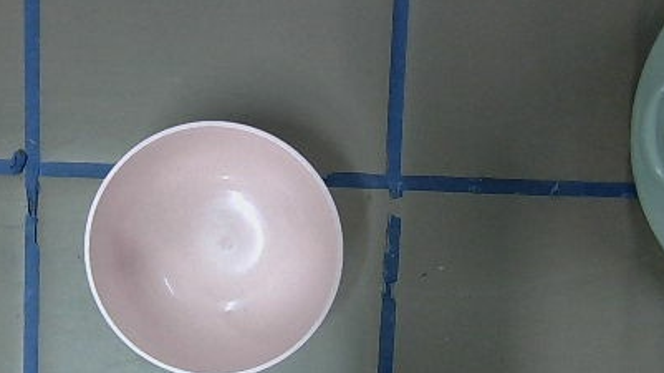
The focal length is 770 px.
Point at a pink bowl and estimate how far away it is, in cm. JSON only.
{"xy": [214, 232], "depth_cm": 50.3}
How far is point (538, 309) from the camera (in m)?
0.51
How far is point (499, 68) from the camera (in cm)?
49.5
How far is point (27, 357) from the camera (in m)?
0.52
